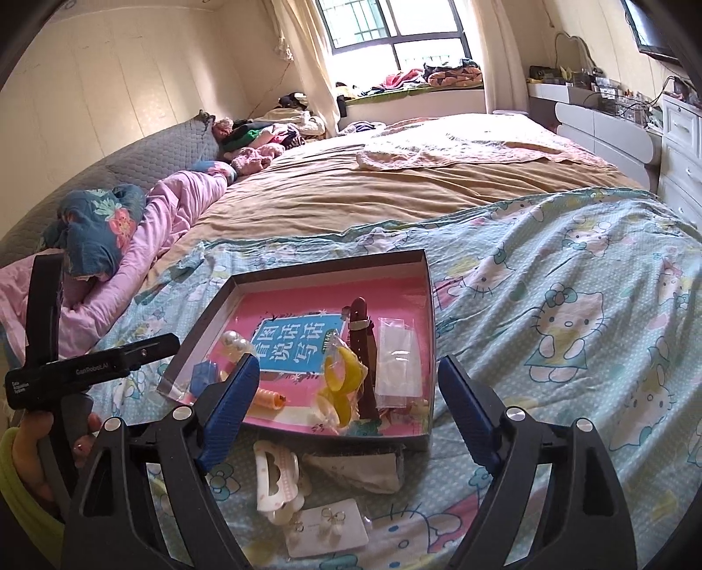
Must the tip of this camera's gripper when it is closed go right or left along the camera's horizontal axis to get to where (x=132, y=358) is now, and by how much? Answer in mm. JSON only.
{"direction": "left", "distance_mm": 154}

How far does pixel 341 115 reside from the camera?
2.336 m

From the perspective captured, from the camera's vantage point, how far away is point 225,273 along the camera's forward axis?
51.0cm

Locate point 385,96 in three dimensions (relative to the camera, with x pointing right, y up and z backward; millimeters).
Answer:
(376, 1938, -2194)

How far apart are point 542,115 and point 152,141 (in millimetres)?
3150

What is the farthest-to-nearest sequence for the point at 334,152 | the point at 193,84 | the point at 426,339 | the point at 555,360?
the point at 193,84 > the point at 334,152 > the point at 426,339 > the point at 555,360

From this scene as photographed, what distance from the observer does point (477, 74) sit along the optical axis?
1.766m

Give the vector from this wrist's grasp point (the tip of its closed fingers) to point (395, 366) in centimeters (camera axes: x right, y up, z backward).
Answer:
(3.9, -2.9, -8.8)

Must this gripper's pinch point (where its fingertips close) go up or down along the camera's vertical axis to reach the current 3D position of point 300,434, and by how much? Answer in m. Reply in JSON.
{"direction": "down", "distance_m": 0.074}

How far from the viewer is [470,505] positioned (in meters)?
0.128

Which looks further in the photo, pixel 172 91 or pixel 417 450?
pixel 172 91

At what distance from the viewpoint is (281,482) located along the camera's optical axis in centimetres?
15.9

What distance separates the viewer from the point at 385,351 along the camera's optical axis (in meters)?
0.228

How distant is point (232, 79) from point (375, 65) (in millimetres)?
1630

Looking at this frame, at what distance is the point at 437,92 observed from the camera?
79.65 inches

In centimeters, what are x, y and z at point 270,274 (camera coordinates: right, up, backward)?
(-11.7, 2.1, -39.3)

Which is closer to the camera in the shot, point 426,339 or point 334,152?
point 426,339

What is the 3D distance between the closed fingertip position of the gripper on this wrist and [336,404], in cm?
8.3

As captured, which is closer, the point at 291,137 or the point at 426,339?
the point at 426,339

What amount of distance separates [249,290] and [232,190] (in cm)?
103.2

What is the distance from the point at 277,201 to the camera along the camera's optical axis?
2.563 feet

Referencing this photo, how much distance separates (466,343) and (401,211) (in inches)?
12.70

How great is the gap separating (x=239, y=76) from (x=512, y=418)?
135.38 inches

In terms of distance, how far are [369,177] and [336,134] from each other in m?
1.873

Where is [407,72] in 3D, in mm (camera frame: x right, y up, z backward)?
(643, 2373, -2186)

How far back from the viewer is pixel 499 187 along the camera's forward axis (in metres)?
0.467

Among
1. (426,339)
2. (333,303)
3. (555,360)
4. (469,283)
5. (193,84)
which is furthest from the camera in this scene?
(193,84)
